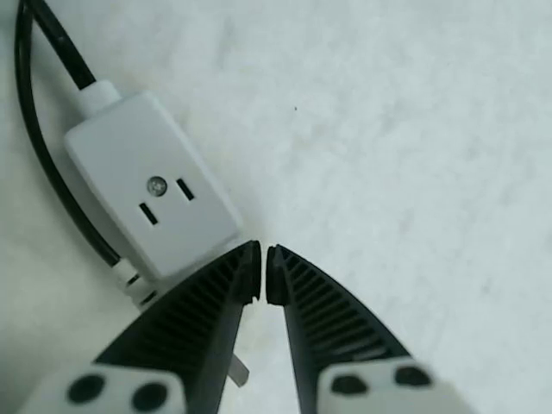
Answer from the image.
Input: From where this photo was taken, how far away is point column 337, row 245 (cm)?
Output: 13.9 cm
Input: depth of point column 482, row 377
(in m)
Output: 0.153 m
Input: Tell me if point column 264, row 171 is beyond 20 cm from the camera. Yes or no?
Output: No
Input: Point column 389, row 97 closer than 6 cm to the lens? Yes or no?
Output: No
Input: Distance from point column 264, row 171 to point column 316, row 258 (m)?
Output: 0.036 m
